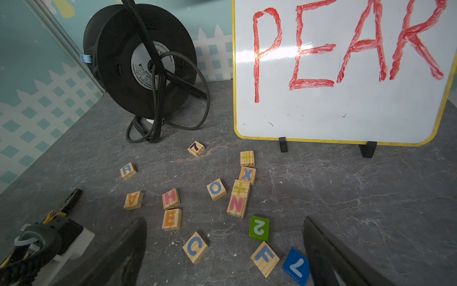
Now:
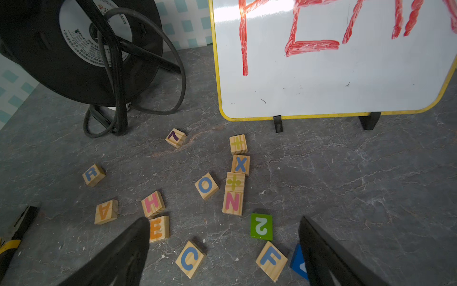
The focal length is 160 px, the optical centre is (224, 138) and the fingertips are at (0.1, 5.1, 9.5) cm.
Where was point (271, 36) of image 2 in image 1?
[278, 74]
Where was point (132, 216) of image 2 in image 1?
[152, 207]
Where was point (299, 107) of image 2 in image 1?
[302, 131]
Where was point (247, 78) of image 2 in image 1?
[258, 105]
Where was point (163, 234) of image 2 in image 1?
[176, 223]
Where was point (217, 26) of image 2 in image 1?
[237, 66]
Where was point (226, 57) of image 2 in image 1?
[242, 88]
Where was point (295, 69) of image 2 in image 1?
[297, 100]
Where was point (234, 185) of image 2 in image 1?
[239, 190]
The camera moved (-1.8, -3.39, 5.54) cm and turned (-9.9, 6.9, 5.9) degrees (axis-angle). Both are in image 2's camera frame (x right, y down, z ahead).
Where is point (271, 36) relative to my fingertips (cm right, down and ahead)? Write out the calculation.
Match in image 1: (278, 74)
Lens distortion: small
Without the rotation = (278, 74) rotated by (9.9, -6.9, -5.9) degrees = (253, 37)
Disparity in x = 253 − 271 = -18 px
Pixels from centre = 253 − 224 = 29 px
Depth = (focal length × move right − pixels from centre × move ahead) ÷ disparity = (160 × (-1.8) − 29 × 5.54) ÷ (-18) = (-288 − 160.66) ÷ (-18) = -448.66 ÷ (-18) = 24.9 cm
Right of the camera ≈ 7.3 cm
Down from the camera ≈ -14.9 cm
From the fingertips = (right, down, depth) − fingertips = (7.3, -14.9, 24.9) − (0.1, 5.1, 9.5) = (7.2, -20.0, 15.4) cm
Between the fingers? no
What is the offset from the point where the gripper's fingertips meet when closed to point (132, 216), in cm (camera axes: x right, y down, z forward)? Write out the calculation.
Match in image 1: (152, 207)
Lens distortion: small
Without the rotation = (152, 207) rotated by (9.9, -6.9, -5.9) degrees = (139, 187)
Disparity in y = 187 − 216 = -29 px
Pixels from centre = 187 − 138 = 49 px
Depth = (focal length × move down − pixels from centre × move ahead) ÷ disparity = (160 × (-3.39) − 49 × 5.54) ÷ (-29) = (-542.4 − 271.46) ÷ (-29) = -813.86 ÷ (-29) = 28.1 cm
Right of the camera ≈ -16.3 cm
Down from the camera ≈ 12.7 cm
From the fingertips = (right, down, depth) − fingertips = (-16.3, 12.7, 28.1) − (0.1, 5.1, 9.5) = (-16.4, 7.6, 18.6) cm
Between the fingers? no
